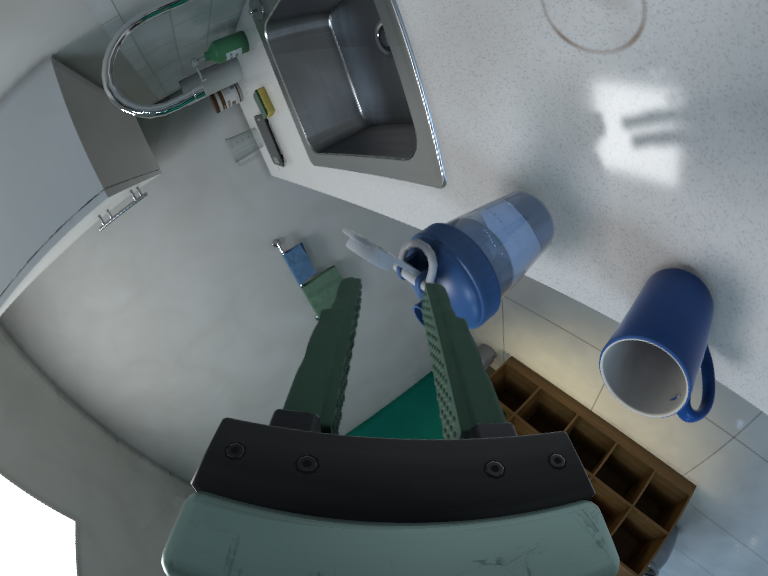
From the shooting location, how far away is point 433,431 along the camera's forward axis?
93.32 inches

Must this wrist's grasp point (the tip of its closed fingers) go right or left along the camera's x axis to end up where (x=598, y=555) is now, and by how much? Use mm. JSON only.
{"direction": "right", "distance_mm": 33}

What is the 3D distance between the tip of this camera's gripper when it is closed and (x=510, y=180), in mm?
212

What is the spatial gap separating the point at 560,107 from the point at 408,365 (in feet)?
8.455

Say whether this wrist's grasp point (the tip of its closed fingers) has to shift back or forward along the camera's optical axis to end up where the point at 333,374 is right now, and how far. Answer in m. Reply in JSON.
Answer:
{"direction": "back", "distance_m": 0.076}

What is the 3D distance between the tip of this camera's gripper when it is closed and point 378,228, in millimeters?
1783

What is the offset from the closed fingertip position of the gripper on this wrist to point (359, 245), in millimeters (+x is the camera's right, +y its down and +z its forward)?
(-20, -30, 21)

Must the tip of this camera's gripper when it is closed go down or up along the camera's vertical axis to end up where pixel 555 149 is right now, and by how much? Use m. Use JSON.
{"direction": "up", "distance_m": 0.125}

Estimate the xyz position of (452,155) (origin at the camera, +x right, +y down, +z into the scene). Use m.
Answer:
(0.083, -0.160, 0.342)

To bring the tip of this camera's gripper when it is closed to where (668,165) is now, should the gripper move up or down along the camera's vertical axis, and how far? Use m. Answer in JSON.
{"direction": "up", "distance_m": 0.091}

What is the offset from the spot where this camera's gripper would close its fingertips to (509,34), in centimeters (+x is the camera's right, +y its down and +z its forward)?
(10.1, -21.6, 1.3)

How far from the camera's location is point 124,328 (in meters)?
1.252

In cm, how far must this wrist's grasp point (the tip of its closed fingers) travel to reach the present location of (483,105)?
22.6

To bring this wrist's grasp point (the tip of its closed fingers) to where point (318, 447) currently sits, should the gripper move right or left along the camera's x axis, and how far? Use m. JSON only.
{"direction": "left", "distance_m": 0.018}

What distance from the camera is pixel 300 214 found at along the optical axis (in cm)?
160.2

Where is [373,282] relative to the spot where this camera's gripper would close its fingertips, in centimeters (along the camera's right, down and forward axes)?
(-7.5, -4.0, 189.2)

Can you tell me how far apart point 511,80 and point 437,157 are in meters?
0.157

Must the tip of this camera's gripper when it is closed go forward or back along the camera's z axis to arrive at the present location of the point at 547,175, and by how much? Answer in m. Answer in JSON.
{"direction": "forward", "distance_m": 0.079}

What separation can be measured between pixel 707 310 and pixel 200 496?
29.0 cm

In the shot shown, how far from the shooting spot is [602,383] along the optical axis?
4.808 feet
